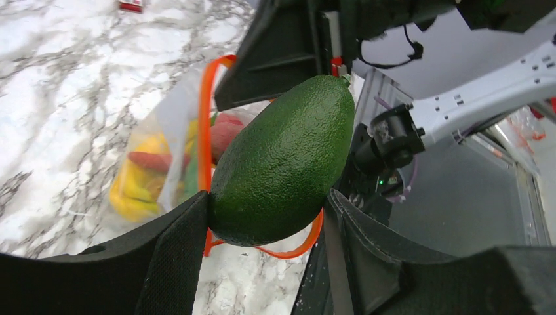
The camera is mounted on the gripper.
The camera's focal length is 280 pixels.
**How much farther off is the spot at pixel 182,69 than the spot at pixel 93,105?**
Depth difference is 0.092 meters.

**How much farther off is the spot at pixel 540,239 than the spot at pixel 80,44?**
Depth difference is 0.255 meters.

**How much farther off is the spot at pixel 279,285 than the spot at pixel 235,218?**
Depth difference is 0.273 meters.

**Camera-to-spot at pixel 488,186 range?**
Estimated at 0.711 meters.

**How far is it from the spot at pixel 488,186 over to the spot at pixel 279,285?**
My estimate is 0.622 meters.

